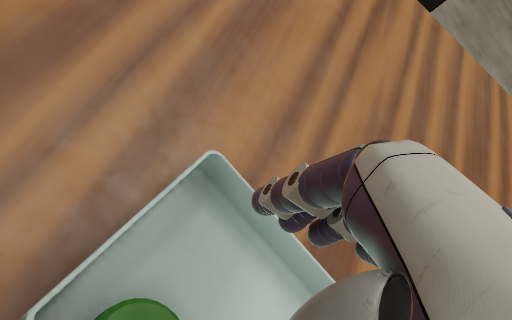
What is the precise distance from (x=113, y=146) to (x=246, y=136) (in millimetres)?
116

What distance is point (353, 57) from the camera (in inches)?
21.38

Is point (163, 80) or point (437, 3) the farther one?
point (437, 3)

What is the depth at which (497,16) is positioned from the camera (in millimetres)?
3691

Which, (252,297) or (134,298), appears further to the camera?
(252,297)

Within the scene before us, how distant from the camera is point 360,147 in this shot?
0.15 m

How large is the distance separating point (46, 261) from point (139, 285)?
0.176 feet

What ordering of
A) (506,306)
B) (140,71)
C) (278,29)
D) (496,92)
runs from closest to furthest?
1. (506,306)
2. (140,71)
3. (278,29)
4. (496,92)

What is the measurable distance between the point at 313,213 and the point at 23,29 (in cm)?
24.0

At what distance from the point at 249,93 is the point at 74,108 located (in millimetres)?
157

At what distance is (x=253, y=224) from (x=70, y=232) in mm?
126

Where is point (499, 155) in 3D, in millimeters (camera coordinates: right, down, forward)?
(348, -6, 667)

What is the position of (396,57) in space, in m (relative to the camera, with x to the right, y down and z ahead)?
(0.183, -0.134, 0.608)

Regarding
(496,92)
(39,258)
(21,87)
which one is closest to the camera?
(39,258)

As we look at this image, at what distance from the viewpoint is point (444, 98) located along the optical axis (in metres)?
0.64

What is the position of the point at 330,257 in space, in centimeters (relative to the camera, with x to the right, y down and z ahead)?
(6.1, 8.0, 38.3)

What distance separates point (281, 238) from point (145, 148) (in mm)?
114

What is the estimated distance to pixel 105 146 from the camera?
0.31 meters

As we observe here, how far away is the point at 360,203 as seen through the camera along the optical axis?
122mm

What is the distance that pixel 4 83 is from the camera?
28.4 centimetres

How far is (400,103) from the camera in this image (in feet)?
1.84

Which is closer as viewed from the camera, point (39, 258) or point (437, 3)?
point (39, 258)

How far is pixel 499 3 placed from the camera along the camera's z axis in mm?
3885
